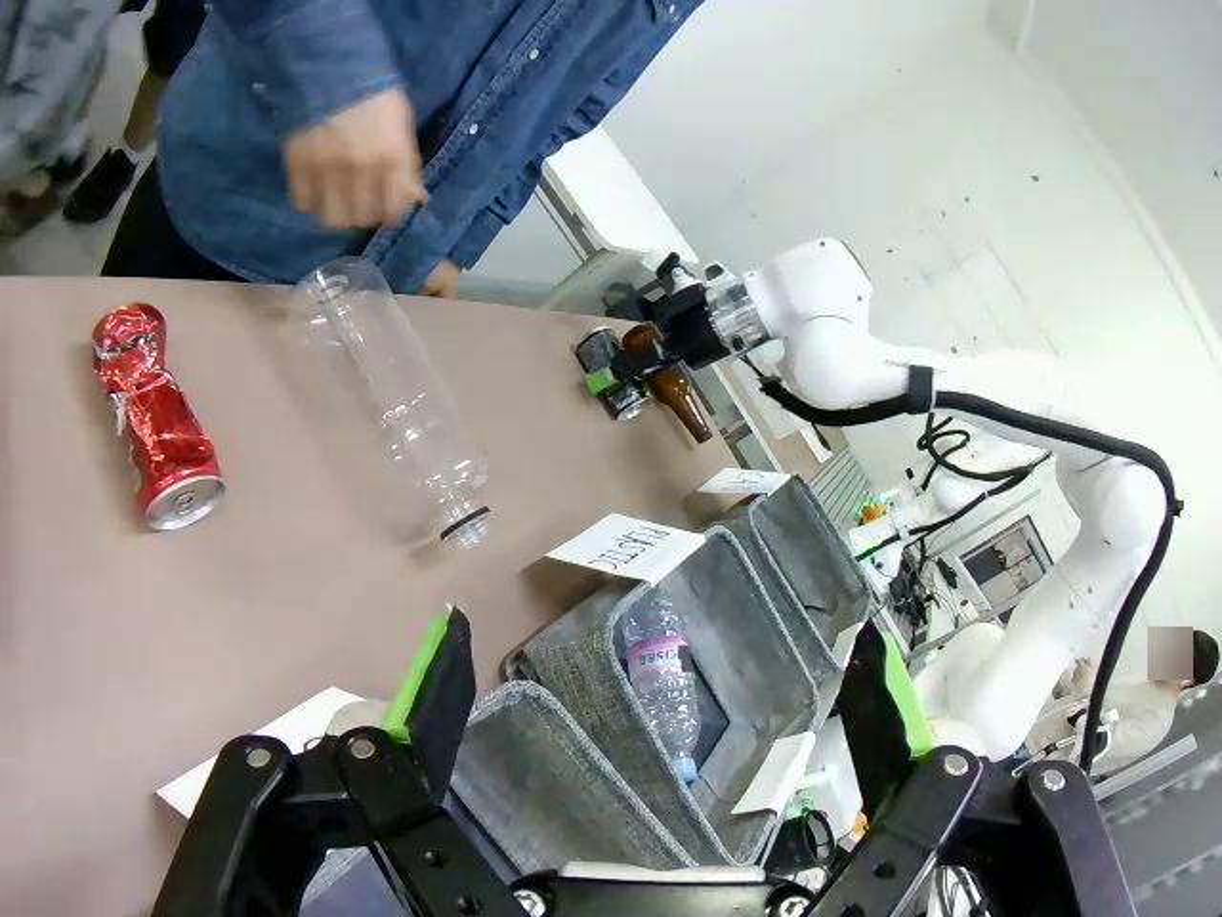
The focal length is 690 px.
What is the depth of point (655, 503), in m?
0.82
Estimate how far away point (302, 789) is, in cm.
9.1
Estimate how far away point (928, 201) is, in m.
3.00
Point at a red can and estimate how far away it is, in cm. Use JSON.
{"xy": [176, 463], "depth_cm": 32.2}
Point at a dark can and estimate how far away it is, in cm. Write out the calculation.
Pixel: (621, 396)
Opposite edges: (587, 336), (631, 417)
Size in the image = √((631 - 587)² + (417 - 336)²) = 92 px
Actual size ≈ 11.5 cm
Distance from the camera = focal length × actual size / size in the image = 690 × 11.5 / 92 = 86.2 cm
